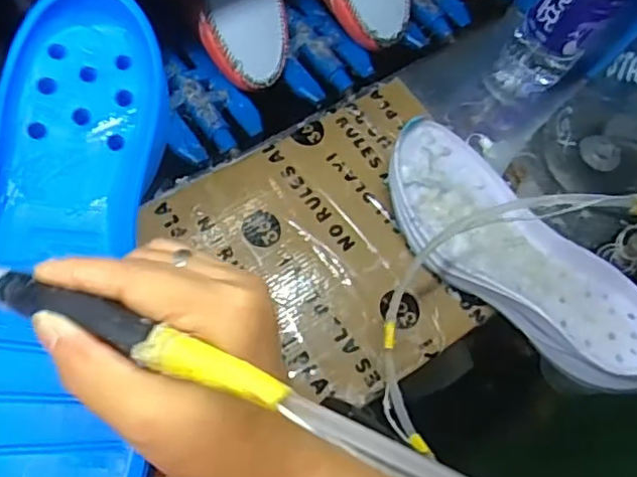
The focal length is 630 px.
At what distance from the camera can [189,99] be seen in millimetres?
614

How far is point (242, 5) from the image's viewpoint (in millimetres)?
613

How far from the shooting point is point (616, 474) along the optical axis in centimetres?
178.1

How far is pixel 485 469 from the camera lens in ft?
4.601

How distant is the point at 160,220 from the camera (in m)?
0.518

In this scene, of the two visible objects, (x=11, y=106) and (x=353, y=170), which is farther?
(x=353, y=170)

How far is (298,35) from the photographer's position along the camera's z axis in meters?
0.671

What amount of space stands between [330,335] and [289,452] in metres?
0.295

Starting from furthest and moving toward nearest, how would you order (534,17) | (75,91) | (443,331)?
(534,17) > (443,331) > (75,91)

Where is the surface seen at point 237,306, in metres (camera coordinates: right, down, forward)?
(-0.027, 0.023, 0.206)

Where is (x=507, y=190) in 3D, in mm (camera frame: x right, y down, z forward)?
(164, -42, 574)

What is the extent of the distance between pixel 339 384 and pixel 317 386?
0.017m

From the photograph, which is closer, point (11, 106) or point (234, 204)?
point (11, 106)

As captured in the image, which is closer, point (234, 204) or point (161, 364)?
point (161, 364)

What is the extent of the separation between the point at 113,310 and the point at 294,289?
0.322 m

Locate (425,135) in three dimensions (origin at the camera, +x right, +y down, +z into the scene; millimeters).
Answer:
(91, -90, 563)

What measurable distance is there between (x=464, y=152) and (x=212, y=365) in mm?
430

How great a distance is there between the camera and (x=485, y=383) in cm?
138.8

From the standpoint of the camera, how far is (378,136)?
0.601 meters

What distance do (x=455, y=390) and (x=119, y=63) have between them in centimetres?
126.0

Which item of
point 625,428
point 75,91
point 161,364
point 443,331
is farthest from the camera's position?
point 625,428

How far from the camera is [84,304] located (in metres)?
0.213

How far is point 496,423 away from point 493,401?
0.050 m
